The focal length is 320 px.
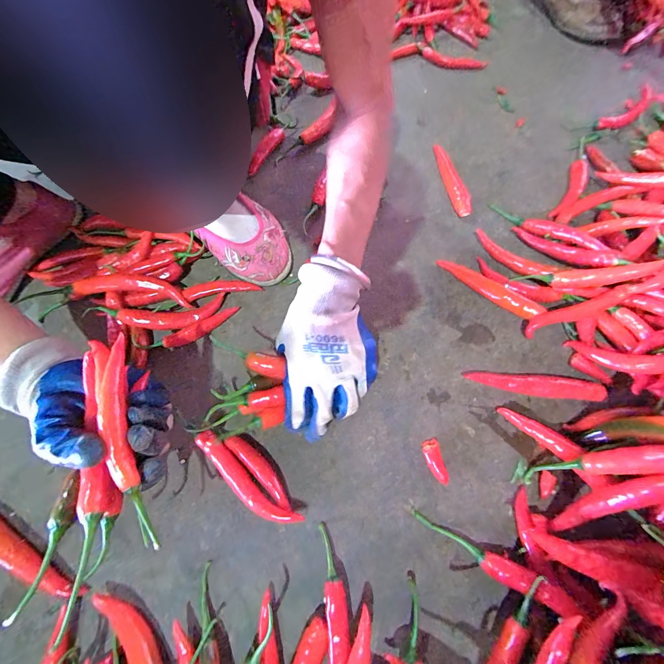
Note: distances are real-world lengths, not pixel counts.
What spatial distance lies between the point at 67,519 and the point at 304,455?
19.3 cm

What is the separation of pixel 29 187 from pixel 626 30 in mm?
1051

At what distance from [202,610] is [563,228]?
57.1cm

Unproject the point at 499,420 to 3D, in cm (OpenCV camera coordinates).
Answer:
(18.2, 9.6, 34.5)

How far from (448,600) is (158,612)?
10.13 inches

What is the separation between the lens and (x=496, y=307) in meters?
0.398

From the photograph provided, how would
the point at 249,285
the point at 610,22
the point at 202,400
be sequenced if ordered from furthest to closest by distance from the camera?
1. the point at 610,22
2. the point at 249,285
3. the point at 202,400

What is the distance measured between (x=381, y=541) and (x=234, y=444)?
0.559 feet

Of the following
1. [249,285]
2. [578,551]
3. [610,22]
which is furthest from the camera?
[610,22]

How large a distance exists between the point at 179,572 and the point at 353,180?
40.2 centimetres

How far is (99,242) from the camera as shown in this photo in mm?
432

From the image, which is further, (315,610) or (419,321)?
(419,321)

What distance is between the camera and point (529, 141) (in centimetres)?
51.3

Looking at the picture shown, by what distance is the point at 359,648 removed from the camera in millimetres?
251

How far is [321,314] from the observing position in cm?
29.0

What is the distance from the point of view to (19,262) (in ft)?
1.338

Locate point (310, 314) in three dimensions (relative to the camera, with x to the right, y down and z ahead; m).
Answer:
(-0.020, -0.016, 0.291)

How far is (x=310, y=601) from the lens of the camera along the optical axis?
0.285 m

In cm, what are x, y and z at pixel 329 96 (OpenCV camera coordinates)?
(-0.4, -42.2, 57.0)

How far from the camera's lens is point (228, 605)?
28.4 centimetres

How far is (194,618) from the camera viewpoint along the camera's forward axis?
280mm

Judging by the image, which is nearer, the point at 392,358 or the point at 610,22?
the point at 392,358

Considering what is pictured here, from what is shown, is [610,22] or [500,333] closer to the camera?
[500,333]
